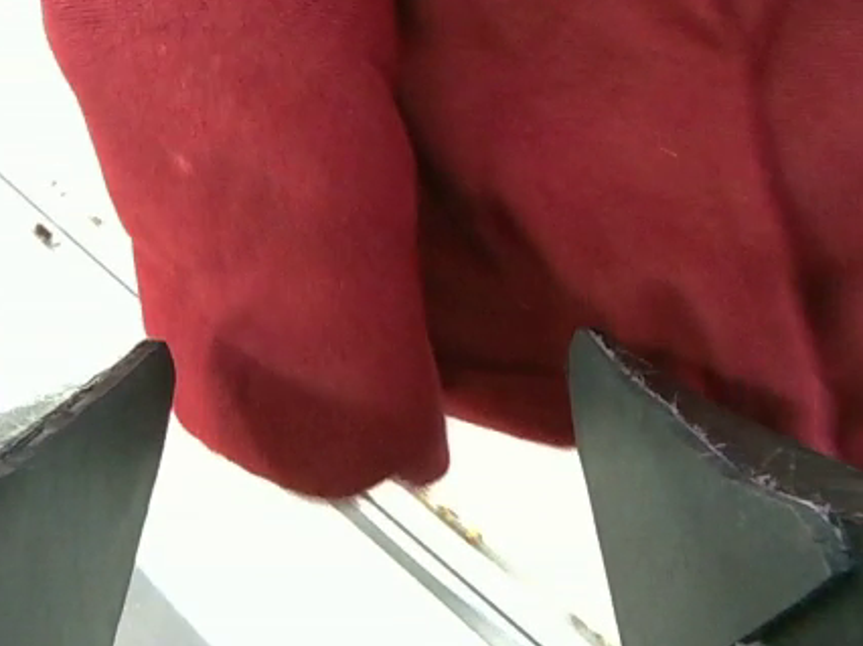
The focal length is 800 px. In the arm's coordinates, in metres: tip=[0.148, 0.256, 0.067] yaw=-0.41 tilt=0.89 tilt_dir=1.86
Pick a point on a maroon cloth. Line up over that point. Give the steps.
Maroon cloth: pixel (462, 61)
Where the gripper would land: (368, 354)
Offset right in the picture ~ 0.006 m
Offset up in the picture ~ 0.053 m
Picture right, in the arm's axes = (cos(yaw), sin(yaw)) = (cos(-0.41), sin(-0.41)) = (0.917, -0.399)
Picture up, in the arm's axes = (-sin(yaw), cos(yaw)) = (0.399, 0.917)
Move = offset right * picture right + offset up * picture up = 0.006 * (0.917, -0.399) + 0.053 * (0.399, 0.917) = (0.027, 0.046) m
Goal = tip + move = (0.148, 0.256) + (0.027, 0.046) = (0.175, 0.302) m
Length of the move = sqrt(0.027**2 + 0.046**2) = 0.053 m
Lined up before the move (within 0.02 m)? 0.053 >= 0.02, so no
